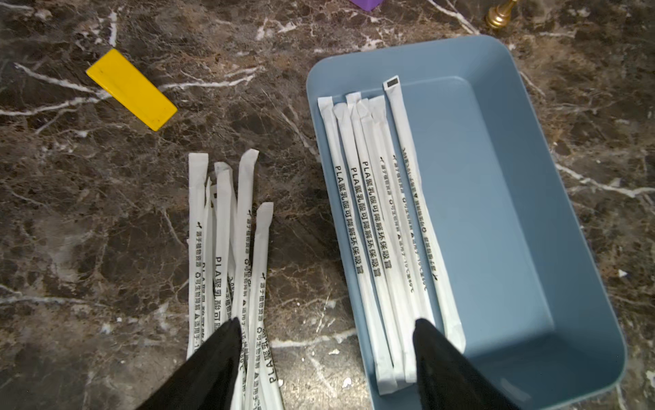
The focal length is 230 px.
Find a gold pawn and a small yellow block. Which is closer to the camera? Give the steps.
Gold pawn: pixel (499, 16), depth ≈ 25.0 cm
Small yellow block: pixel (117, 76), depth ≈ 18.9 cm
Compare the depths: 18.9 < 25.0
Closer to the camera: small yellow block
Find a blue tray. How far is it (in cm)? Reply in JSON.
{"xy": [544, 339], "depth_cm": 19.6}
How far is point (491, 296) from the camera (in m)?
0.20
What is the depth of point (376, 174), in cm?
21.0
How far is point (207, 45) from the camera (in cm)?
23.6
